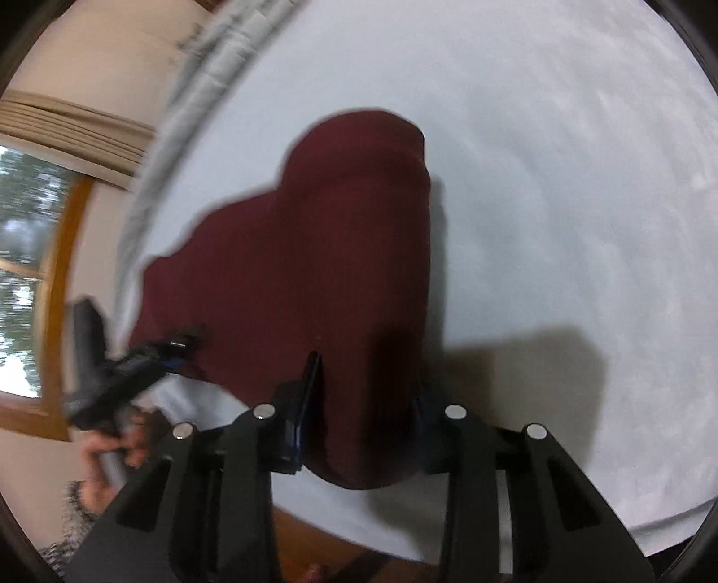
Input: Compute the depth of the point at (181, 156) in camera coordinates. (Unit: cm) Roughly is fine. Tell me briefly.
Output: 60 centimeters or so.
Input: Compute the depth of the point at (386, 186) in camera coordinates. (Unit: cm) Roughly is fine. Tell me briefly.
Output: 11 centimeters or so.
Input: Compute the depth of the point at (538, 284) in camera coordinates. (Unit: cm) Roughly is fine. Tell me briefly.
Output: 12 centimeters or so.
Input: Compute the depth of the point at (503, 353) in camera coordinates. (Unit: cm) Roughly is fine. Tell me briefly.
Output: 12 centimeters or so.
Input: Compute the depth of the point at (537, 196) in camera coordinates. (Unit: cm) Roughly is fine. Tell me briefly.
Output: 12 centimeters or so.
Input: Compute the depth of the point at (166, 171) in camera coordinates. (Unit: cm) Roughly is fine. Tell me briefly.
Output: 59 centimeters or so.
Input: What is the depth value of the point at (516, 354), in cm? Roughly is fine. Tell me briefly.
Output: The point at (516, 354) sits about 12 centimeters away.
